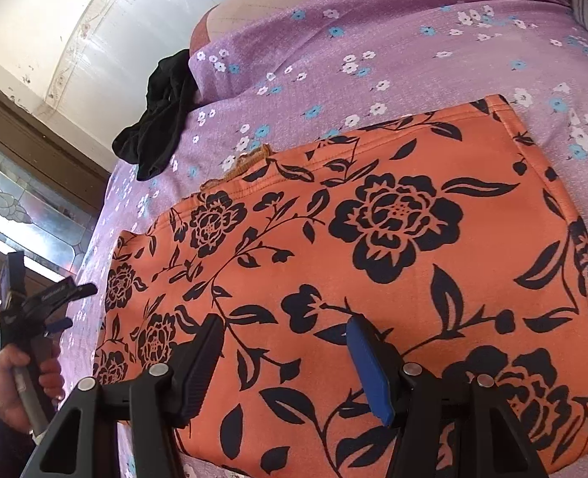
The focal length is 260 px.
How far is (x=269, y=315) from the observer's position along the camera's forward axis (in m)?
0.145

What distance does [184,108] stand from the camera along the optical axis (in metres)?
0.491

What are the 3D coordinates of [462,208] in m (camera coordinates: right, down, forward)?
(0.092, -0.017, 0.121)

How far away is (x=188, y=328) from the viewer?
0.568ft

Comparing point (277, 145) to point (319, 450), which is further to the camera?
point (277, 145)

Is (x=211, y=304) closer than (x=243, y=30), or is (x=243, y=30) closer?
(x=211, y=304)

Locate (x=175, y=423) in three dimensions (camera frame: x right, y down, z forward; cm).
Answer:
(-3.5, 5.5, 5.8)

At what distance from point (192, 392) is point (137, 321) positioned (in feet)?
0.694

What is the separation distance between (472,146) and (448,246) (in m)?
0.077

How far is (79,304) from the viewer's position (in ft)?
1.526

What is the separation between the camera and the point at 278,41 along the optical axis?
37.8cm

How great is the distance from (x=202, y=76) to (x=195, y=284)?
480 millimetres

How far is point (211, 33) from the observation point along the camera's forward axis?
0.398 metres

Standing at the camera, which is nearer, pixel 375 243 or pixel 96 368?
pixel 375 243

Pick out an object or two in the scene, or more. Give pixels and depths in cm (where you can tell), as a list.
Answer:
- pale wall [86, 11]
- purple flowered bedspread [405, 45]: 26.1 cm

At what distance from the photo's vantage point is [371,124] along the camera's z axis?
22.8 centimetres

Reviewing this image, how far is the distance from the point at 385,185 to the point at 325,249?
0.192 ft

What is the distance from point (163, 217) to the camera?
0.975 feet
